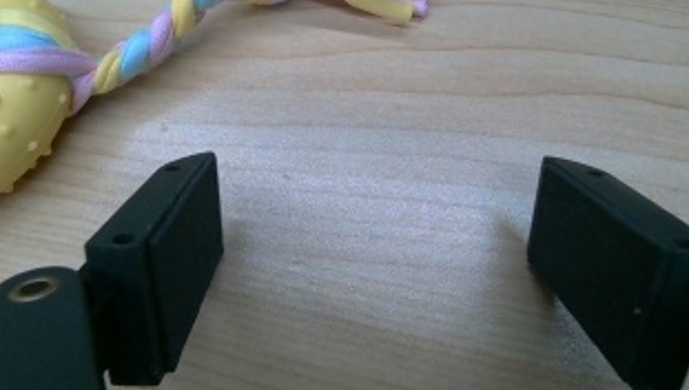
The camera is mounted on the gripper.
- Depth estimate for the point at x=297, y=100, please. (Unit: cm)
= 12.0
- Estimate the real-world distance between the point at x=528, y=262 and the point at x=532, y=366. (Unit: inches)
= 0.8
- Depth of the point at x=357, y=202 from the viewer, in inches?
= 4.3
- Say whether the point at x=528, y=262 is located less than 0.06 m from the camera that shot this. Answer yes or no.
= no
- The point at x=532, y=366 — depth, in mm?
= 98
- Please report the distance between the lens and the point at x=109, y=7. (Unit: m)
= 0.132
